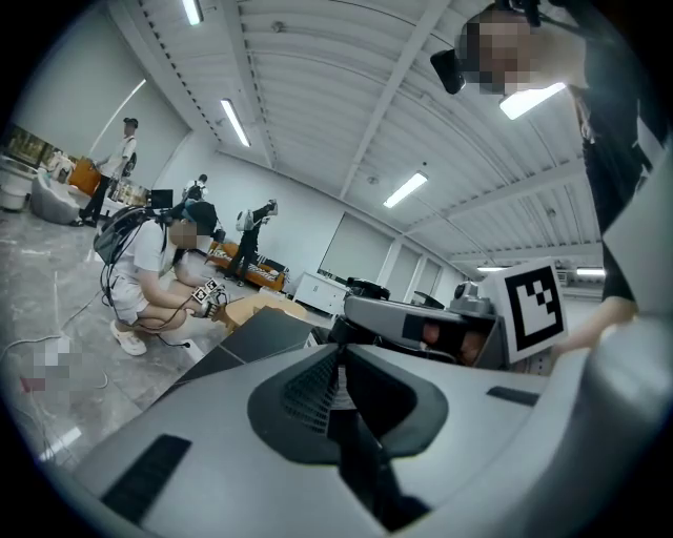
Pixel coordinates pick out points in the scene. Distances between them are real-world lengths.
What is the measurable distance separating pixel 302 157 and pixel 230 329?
3.371 metres

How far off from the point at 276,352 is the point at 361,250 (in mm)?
3951

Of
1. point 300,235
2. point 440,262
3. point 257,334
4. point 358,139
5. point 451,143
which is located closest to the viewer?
point 257,334

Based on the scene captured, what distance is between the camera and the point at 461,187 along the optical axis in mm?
1931

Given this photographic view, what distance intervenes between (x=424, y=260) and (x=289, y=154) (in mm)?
4325

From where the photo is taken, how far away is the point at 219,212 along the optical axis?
3.195m

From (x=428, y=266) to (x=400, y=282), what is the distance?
1020mm

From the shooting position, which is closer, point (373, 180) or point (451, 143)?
point (451, 143)

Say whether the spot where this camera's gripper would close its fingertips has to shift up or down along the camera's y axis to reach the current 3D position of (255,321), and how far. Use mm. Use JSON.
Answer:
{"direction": "down", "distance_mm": 43}

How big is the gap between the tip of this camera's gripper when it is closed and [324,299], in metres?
3.218

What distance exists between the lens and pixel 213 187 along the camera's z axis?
3.115 meters

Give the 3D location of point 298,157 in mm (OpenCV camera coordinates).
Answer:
(-854, -2359, 2919)

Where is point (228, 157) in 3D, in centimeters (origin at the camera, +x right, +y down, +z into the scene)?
(-285.3, -290.0, 315.4)

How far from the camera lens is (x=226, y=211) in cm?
323.8

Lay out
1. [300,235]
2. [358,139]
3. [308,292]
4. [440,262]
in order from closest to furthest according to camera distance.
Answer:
[358,139] < [308,292] < [300,235] < [440,262]

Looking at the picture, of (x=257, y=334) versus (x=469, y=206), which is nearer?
(x=257, y=334)

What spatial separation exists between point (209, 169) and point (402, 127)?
4.458 metres

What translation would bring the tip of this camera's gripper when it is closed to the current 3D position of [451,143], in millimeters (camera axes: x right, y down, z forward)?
(1352, -1560, 1267)

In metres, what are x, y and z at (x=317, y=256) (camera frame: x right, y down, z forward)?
(-0.514, -0.272, 3.783)

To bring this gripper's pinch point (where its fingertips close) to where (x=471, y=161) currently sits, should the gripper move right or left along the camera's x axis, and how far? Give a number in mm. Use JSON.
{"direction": "right", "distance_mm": 1675}

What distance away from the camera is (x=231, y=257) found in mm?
2850

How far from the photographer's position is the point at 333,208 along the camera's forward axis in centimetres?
383.0

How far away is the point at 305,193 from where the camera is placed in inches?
143.99

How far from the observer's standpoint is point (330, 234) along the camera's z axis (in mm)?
3842

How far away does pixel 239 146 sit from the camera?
298.2 centimetres

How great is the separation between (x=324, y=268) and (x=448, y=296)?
3.722 m

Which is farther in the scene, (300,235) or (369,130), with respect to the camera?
(300,235)
